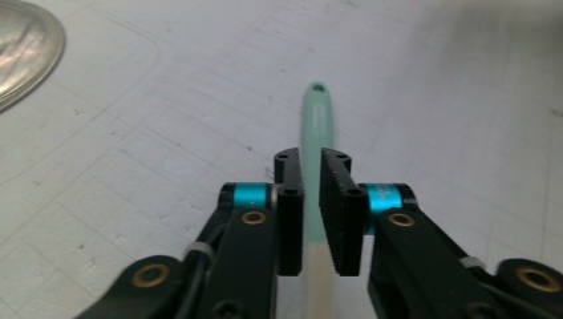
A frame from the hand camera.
When point <332, 28> and point <84, 226> are compared by distance to the camera, the closer is point <84, 226>.
Taking point <33, 261> as the reference, point <409, 161> is farther away by 36 mm.
Point <409, 161> and point <72, 24> are 264 mm apart.
From where the picture was taken, point <72, 24> is about 221 mm away.
The z-distance from the camera to point <179, 193> is 149 mm.
Along the camera's viewing axis, point <72, 25> is 220 mm out.
